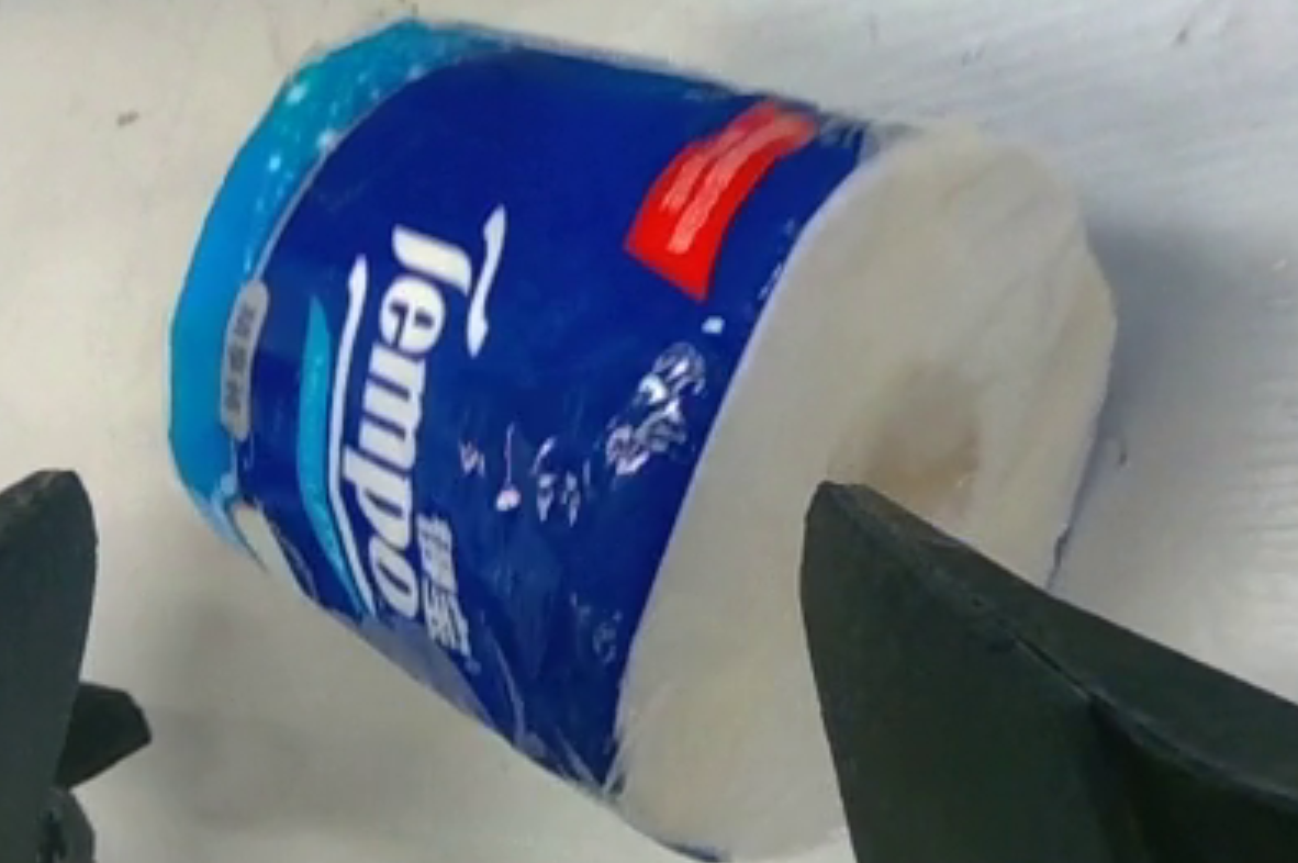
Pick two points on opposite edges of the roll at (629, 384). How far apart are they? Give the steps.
Physical size ≈ 8.9 cm
Edges: (432, 685), (811, 107)
Size in the image = √((811 - 432)² + (685 - 107)²) = 691 px
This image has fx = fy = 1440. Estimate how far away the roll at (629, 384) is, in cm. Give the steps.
Distance = focal length · physical size / size in the image = 1440 · 8.9 / 691 = 18.5 cm
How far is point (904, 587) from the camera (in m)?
0.117
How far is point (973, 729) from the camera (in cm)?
10.2
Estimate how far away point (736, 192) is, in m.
0.166
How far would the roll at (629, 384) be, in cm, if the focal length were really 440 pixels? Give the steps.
Distance = focal length · physical size / size in the image = 440 · 8.9 / 691 = 5.7 cm
